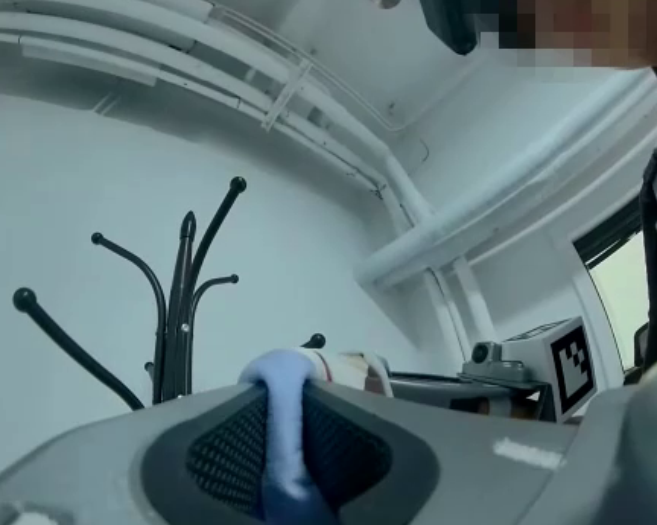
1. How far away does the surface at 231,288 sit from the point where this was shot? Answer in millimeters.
Roughly 812 millimeters.
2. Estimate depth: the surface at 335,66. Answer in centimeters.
Roughly 145.6 centimeters.
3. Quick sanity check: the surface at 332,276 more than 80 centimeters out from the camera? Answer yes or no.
Yes.
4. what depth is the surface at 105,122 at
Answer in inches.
Roughly 27.6 inches.
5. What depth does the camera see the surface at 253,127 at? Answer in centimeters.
Roughly 158.0 centimeters.
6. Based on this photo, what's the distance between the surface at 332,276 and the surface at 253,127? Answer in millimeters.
Roughly 1317 millimeters.
